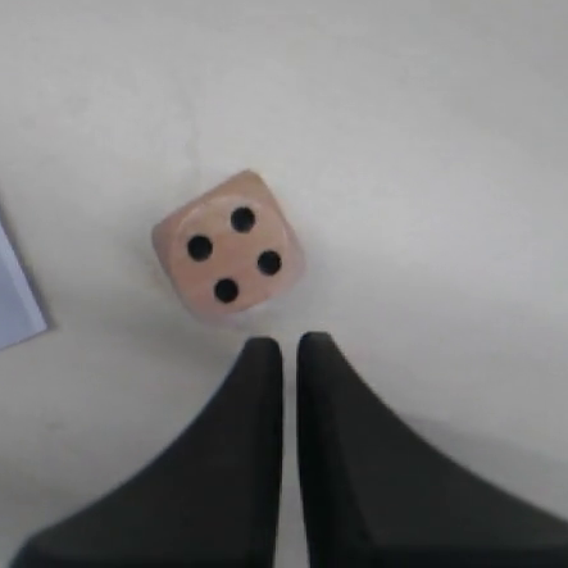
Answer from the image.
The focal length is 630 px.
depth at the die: 5.5 in
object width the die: 1.1 in
